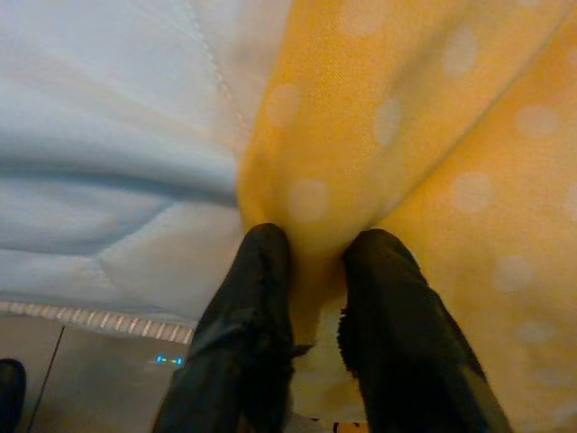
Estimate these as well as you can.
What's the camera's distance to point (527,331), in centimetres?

10 cm.

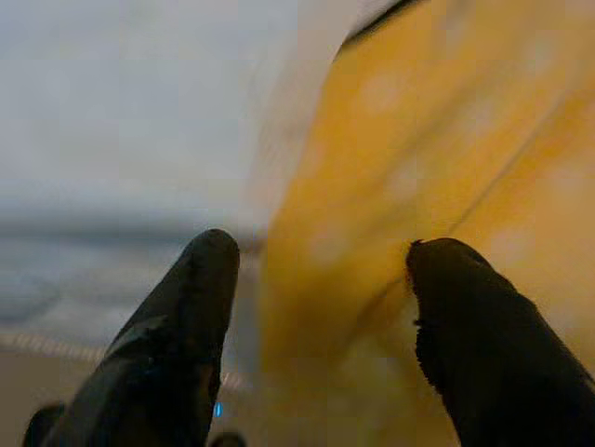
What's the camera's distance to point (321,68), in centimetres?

12 cm.

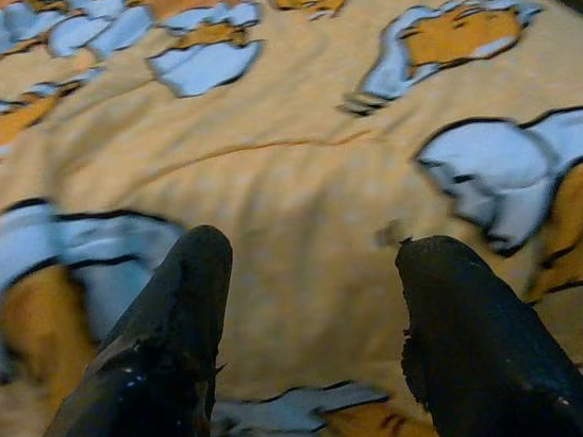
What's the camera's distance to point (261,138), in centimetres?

35 cm.

